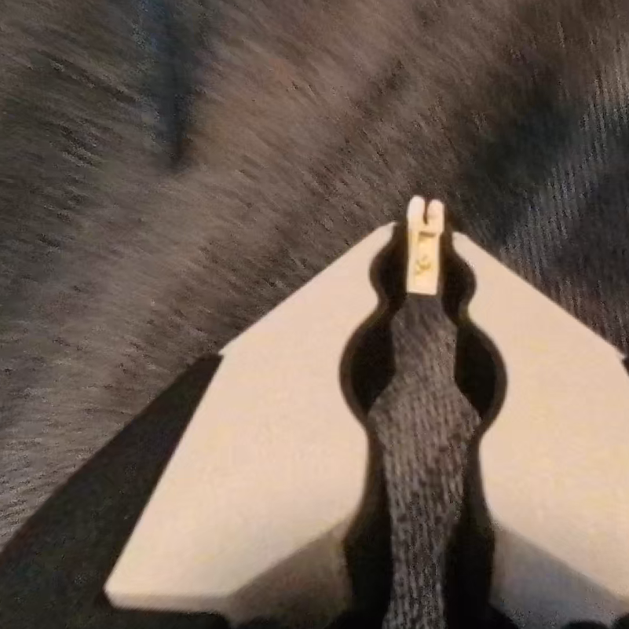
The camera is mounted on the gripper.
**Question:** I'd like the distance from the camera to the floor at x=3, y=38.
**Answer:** 23.4 in

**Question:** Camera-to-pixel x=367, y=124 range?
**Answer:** 20.4 in

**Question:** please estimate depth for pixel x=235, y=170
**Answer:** 21.2 in

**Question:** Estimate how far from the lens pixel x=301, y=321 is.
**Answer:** 4.2 in

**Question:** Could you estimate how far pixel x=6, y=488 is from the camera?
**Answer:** 21.5 in

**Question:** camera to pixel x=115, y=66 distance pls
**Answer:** 22.5 in

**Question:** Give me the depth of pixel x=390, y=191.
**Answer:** 20.0 in

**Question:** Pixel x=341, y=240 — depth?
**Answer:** 20.3 in

